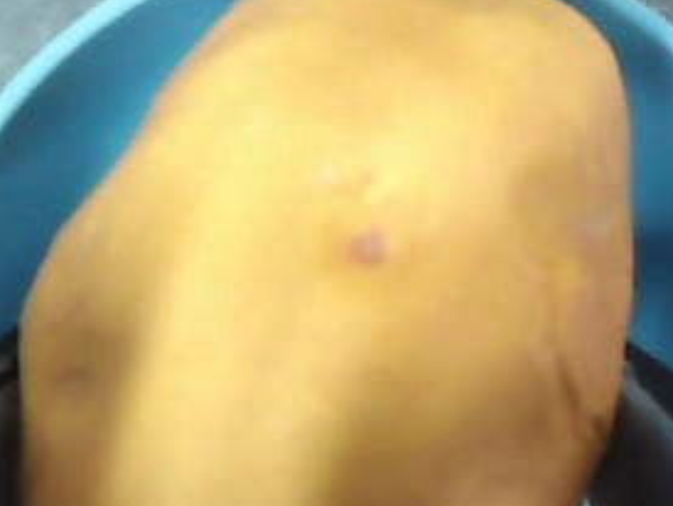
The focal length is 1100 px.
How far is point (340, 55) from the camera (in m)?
0.10
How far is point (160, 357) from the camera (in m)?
0.09
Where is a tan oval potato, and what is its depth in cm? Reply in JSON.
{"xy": [322, 335], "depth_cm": 8.9}
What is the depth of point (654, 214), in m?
0.17
